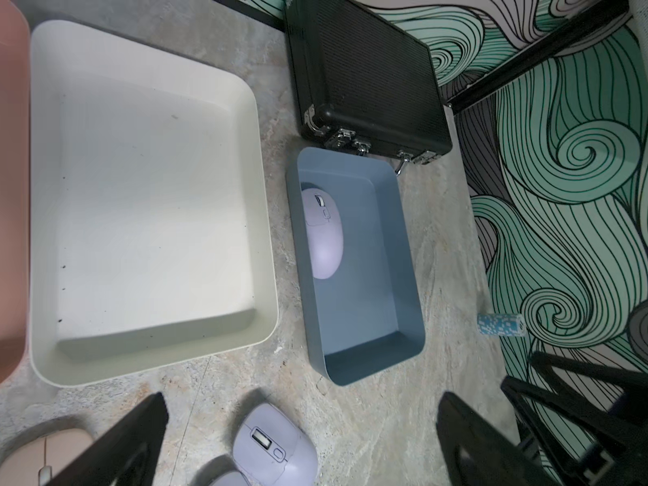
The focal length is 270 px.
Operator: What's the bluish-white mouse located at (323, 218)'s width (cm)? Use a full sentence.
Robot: For the bluish-white mouse located at (323, 218), the width is 4.6 cm.
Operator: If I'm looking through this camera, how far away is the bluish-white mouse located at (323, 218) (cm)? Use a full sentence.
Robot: By my estimate, the bluish-white mouse located at (323, 218) is 33.1 cm from the camera.
